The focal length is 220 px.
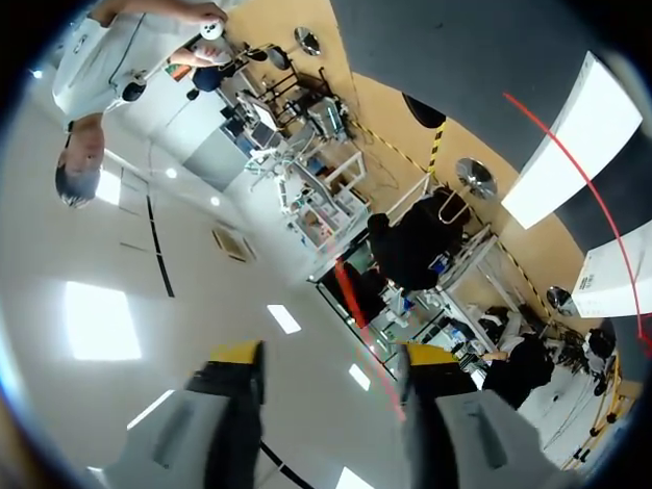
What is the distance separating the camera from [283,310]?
3.885m

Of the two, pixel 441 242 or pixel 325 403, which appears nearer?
pixel 441 242

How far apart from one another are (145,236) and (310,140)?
2.361 metres

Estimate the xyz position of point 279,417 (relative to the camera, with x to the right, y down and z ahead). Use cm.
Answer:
(-47.9, 172.3, 165.4)

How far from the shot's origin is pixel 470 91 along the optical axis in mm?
240

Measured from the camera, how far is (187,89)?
3.031 meters

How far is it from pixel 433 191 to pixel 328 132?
5.173 feet

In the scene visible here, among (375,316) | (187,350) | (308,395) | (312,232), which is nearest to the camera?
(187,350)

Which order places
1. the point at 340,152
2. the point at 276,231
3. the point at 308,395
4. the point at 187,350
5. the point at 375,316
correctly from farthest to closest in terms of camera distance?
1. the point at 276,231
2. the point at 340,152
3. the point at 308,395
4. the point at 375,316
5. the point at 187,350

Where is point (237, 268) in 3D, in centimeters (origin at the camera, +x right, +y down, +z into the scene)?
(-153.7, 42.0, 361.0)

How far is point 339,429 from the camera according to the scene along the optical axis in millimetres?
2102

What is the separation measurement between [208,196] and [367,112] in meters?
4.327

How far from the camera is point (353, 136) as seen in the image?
8.523 feet

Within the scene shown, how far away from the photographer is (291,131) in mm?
4054

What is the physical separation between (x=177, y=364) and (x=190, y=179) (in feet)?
14.524

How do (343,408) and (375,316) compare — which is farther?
(343,408)

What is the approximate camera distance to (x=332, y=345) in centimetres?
434.2

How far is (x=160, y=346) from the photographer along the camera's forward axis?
4.099 ft

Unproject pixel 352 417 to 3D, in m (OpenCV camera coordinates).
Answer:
(0.381, 2.617, 2.544)

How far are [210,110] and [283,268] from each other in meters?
4.248

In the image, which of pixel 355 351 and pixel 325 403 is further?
pixel 355 351

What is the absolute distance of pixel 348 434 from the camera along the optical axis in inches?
82.99

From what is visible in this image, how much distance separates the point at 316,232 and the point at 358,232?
1020mm
